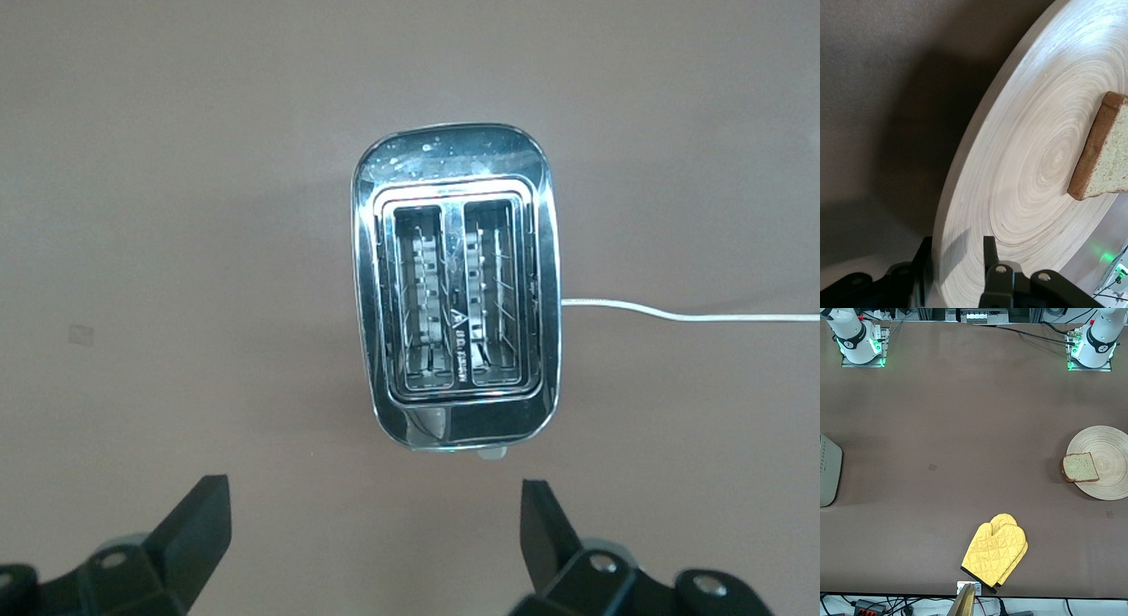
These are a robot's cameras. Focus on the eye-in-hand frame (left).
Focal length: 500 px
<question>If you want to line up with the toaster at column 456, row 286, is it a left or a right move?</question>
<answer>Right, I think.</answer>
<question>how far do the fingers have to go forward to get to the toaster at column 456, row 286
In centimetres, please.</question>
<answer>Close to 21.6 cm.</answer>
